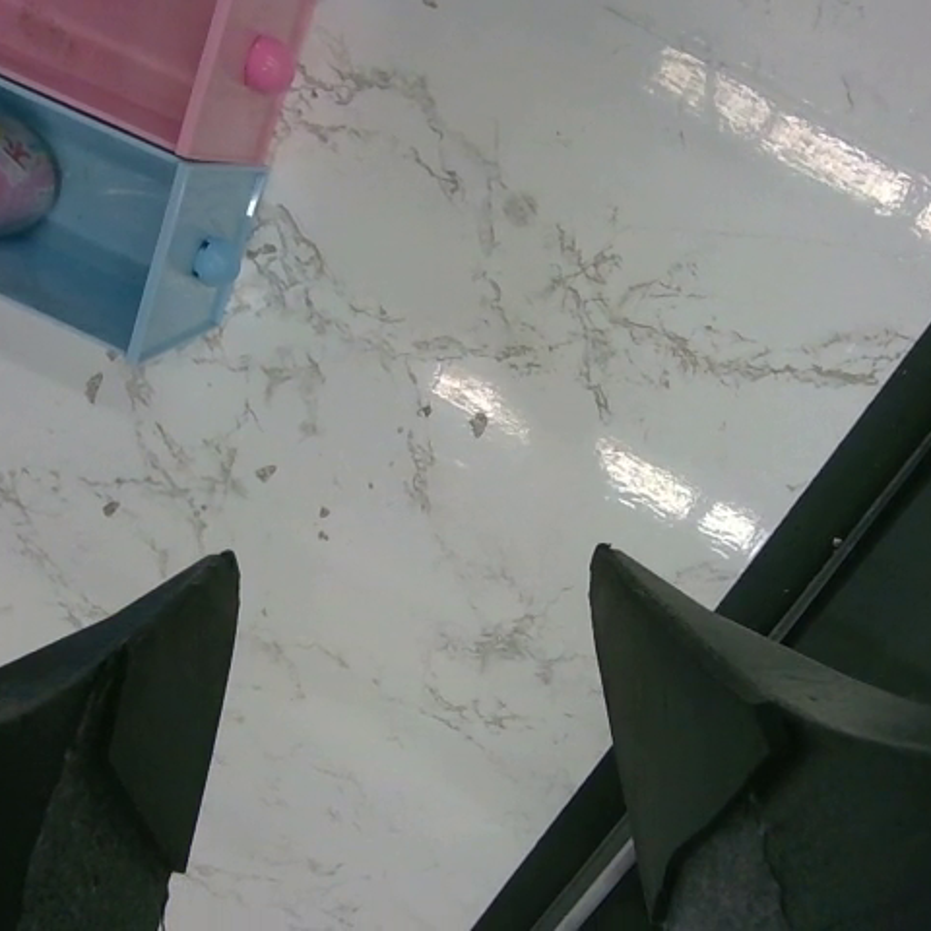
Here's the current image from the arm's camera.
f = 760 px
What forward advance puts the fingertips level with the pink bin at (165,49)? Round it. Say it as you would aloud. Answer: ten inches
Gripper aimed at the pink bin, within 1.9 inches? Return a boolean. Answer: false
